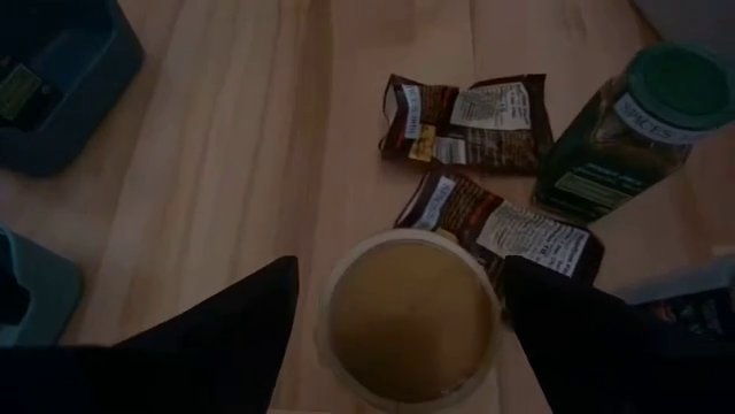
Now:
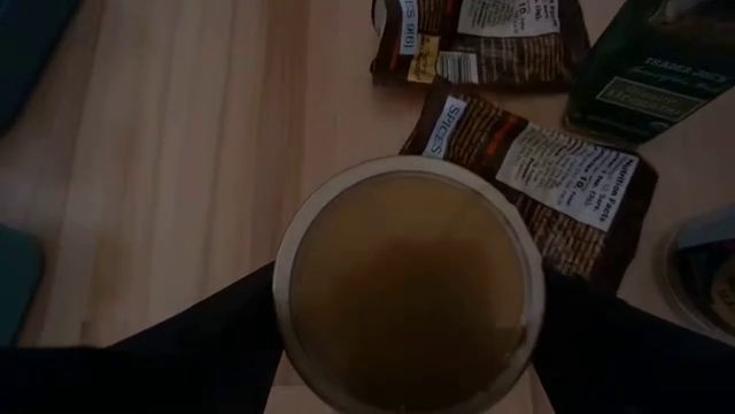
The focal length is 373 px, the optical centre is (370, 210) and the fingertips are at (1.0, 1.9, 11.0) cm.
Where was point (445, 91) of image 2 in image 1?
[438, 172]
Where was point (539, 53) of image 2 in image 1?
[514, 144]
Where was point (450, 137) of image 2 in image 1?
[442, 208]
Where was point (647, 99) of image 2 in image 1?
[591, 190]
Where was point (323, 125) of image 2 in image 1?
[337, 187]
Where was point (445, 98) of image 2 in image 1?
[438, 177]
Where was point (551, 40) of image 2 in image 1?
[523, 135]
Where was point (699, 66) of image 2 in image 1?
[623, 172]
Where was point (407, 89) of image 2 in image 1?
[408, 164]
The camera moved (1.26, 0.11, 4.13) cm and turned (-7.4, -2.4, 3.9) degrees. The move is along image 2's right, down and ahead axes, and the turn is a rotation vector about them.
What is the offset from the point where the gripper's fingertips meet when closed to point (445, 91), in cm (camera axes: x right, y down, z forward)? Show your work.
Match in image 1: (438, 172)
Lens distortion: small
With the camera's turn undone = (438, 172) rotated by (7.4, 2.4, -3.9) degrees = (452, 117)
Shift in y = 117 - 91 = 26 px
Pixels from centre = 117 - 210 = -93 px
Depth = (focal length * move down - pixels from centre * move ahead) / shift = (373 * 0.11 - (-93) * 4.13) / 26 = (41.03 - (-384.09)) / 26 = 425.12 / 26 = 16.4 cm
Right of the camera = (x - centre x) * depth / focal length = (445 - 370) * 16.4 / 373 = 3.3 cm
Down from the camera = (y - centre y) * depth / focal length = (91 - 210) * 16.4 / 373 = -5.2 cm
From the fingertips = (right, down, depth) - fingertips = (3.3, -5.2, 16.4) - (1.0, 1.9, 11.0) = (2.3, -7.1, 5.4) cm
Would the fingertips close on that exact spot? no
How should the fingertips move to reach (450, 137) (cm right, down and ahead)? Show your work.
Match in image 1: (442, 208)
Lens distortion: small
With the camera's turn undone = (442, 208) rotated by (7.4, 2.4, -3.9) degrees = (457, 154)
Shift in y = 154 - 137 = 17 px
Pixels from centre = 154 - 210 = -56 px
Depth = (focal length * move down - pixels from centre * move ahead) / shift = (373 * 0.11 - (-56) * 4.13) / 17 = (41.03 - (-231.28)) / 17 = 272.31 / 17 = 16.0 cm
Right of the camera = (x - centre x) * depth / focal length = (450 - 370) * 16.0 / 373 = 3.4 cm
Down from the camera = (y - centre y) * depth / focal length = (137 - 210) * 16.0 / 373 = -3.1 cm
From the fingertips = (right, down, depth) - fingertips = (3.4, -3.1, 16.0) - (1.0, 1.9, 11.0) = (2.4, -5.0, 5.0) cm
Would the fingertips close on that exact spot? no
